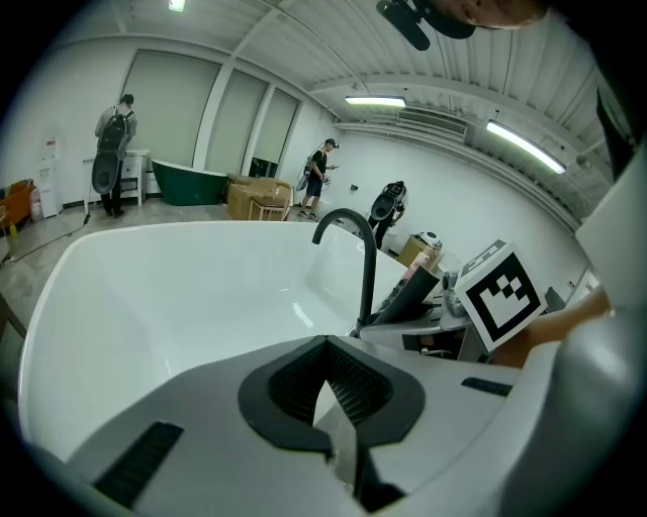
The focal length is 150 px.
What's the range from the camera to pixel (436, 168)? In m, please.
about 2.458 m
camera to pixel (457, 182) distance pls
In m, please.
about 2.267 m
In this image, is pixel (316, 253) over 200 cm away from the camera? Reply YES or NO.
NO
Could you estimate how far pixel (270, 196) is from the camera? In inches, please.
about 78.4 in
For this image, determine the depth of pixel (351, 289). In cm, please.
about 104.9 cm
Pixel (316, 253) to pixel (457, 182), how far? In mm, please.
about 3283 mm
